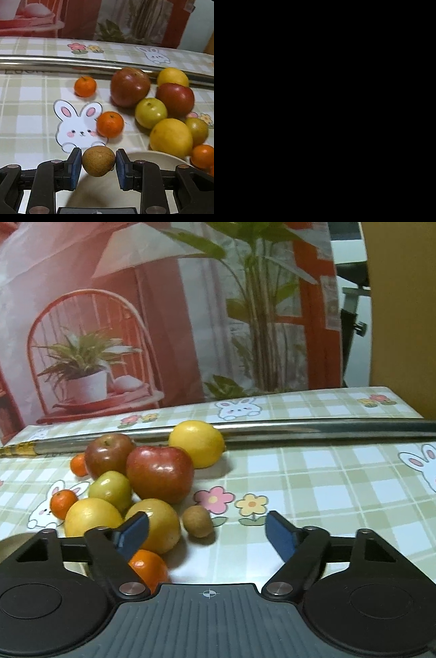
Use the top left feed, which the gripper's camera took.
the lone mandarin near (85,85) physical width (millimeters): 37
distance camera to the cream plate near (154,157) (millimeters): 230
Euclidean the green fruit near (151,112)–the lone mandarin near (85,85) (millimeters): 108
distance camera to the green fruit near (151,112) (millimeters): 269
